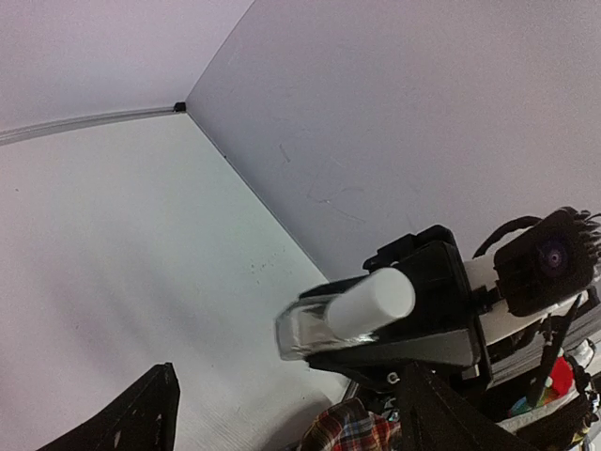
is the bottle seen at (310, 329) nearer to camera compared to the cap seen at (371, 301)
no
